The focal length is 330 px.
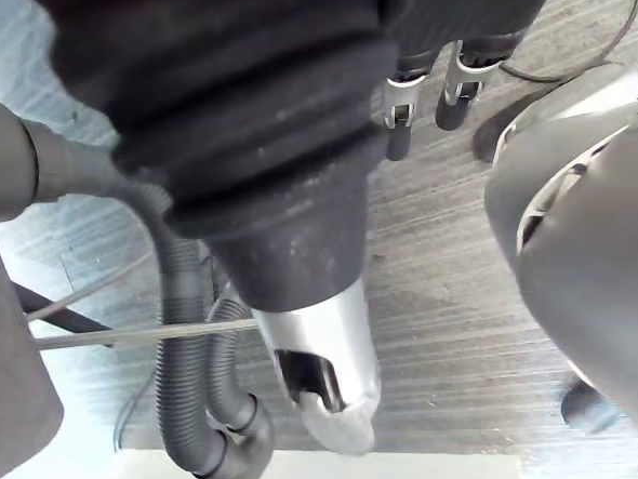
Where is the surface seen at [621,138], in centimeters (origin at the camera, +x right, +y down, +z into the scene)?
(14.5, -4.8, 16.3)

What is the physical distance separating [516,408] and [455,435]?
13.1 centimetres

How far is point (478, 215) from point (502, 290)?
142 mm

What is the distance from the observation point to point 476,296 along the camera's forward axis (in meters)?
0.611

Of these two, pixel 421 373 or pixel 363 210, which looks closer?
pixel 363 210

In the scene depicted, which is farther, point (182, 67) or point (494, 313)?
point (494, 313)

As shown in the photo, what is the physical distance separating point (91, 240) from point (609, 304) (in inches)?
42.03

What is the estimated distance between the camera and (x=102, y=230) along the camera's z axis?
0.866 meters

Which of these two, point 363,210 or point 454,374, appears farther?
point 454,374

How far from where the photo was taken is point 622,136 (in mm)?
164

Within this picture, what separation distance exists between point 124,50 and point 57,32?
14 mm

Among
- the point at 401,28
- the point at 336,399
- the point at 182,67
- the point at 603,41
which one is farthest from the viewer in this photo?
the point at 603,41

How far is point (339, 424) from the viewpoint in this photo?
66 mm

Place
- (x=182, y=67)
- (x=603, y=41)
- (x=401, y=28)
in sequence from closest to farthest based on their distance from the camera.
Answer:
(x=182, y=67) → (x=401, y=28) → (x=603, y=41)

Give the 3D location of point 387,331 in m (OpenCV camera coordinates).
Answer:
(0.141, 0.190, 0.667)

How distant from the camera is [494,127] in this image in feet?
1.834

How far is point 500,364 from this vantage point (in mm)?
622

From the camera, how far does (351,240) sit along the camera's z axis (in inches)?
2.45

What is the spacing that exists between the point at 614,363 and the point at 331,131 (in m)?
0.177

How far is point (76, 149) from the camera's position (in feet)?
0.630

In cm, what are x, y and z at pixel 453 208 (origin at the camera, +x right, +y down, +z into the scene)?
(24.0, -5.5, 59.8)

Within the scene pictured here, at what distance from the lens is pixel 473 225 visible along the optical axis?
0.594m

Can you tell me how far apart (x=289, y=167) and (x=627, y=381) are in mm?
182
